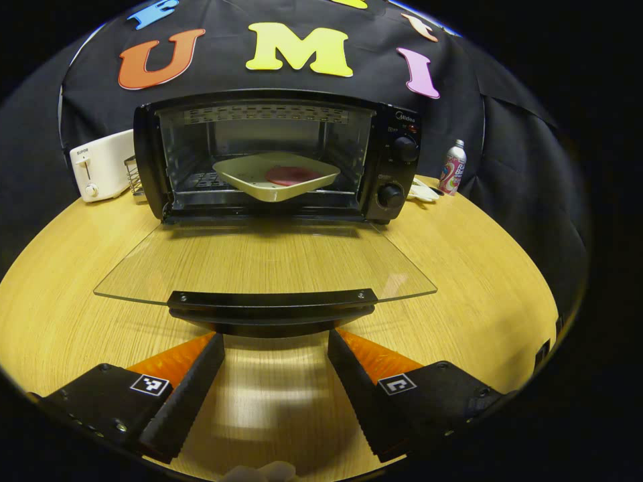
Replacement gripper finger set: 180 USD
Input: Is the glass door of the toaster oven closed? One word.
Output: No
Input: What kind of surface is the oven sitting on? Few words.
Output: A light wood-grain tabletop
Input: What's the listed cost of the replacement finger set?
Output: The replacement gripper finger set costs 180 USD.
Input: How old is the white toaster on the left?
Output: Can't tell its age from a photo.
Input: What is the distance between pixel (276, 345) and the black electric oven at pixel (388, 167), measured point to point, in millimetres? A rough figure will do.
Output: 224mm
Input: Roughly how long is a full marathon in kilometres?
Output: A marathon is about 42.2 km long.
